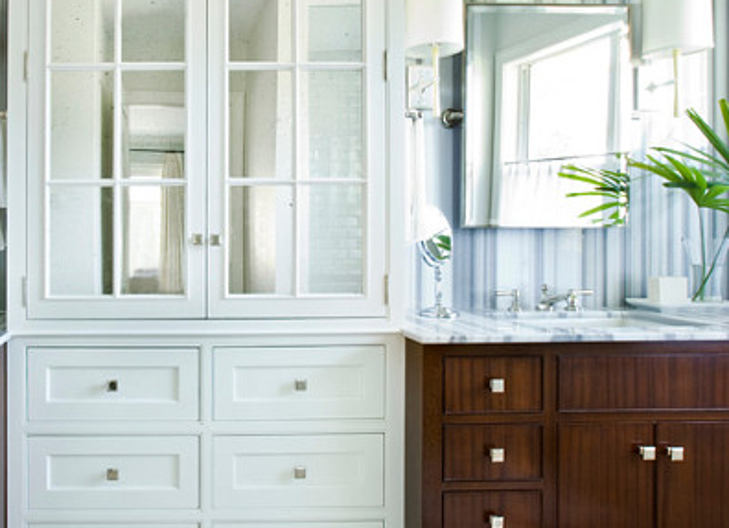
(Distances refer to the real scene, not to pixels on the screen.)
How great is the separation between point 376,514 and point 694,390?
0.98 meters

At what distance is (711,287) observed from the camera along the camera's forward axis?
268 cm

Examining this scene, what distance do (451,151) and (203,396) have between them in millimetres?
1260

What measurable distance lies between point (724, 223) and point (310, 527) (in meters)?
1.91

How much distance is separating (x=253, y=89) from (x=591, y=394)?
4.36 ft

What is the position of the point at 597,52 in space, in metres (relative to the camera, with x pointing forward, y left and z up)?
(2.67, -0.85, 0.78)

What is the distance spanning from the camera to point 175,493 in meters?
2.08

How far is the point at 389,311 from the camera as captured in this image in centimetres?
216

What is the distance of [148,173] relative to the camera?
2.08 m

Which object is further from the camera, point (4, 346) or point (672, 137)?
point (672, 137)

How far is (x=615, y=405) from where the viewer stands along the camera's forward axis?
2.07m

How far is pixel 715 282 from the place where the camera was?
268 centimetres

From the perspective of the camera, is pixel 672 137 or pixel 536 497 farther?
pixel 672 137

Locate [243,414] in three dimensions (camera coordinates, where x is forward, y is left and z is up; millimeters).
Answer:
(2101, 363, -451)

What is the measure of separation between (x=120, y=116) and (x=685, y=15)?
196cm

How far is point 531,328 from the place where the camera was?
2.14 m

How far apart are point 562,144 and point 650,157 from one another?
305 mm

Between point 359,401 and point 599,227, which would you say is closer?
point 359,401

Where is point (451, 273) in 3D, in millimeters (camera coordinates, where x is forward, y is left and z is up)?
(2631, -315, -34)

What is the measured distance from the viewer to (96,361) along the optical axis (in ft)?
6.74

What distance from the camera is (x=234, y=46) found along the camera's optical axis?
6.93 feet
